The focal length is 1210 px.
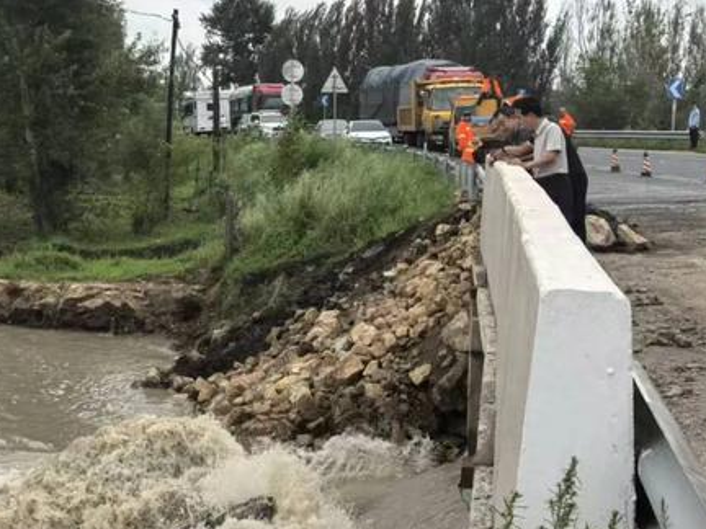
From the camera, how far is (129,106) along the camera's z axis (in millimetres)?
32647

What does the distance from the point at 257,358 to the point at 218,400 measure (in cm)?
181

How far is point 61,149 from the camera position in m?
30.9

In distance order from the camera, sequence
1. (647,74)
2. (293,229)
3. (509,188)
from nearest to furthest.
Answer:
(509,188) < (293,229) < (647,74)

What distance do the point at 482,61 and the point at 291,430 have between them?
194ft

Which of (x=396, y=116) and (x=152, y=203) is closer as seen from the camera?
(x=152, y=203)

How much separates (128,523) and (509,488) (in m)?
6.73

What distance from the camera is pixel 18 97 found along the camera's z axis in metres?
30.4

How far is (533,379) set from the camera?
140 inches

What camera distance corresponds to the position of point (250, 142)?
35.3 m

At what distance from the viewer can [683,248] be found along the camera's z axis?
1390 cm

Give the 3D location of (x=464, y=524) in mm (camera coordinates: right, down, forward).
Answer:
(701, 1631, 7590)

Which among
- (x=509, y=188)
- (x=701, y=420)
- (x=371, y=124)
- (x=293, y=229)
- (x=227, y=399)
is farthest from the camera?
(x=371, y=124)

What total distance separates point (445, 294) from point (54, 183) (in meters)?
20.3

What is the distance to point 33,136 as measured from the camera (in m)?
30.7

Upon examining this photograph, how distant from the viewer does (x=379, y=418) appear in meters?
11.6

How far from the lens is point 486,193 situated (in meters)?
11.7

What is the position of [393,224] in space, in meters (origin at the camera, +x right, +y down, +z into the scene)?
(0.64, -0.64, 19.43)

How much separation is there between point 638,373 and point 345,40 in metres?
75.2

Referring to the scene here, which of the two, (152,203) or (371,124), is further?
(371,124)

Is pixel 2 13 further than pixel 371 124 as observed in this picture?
No

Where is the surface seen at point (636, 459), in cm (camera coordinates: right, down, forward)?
(88, 60, 375)

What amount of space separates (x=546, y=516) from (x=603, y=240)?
10.4 metres
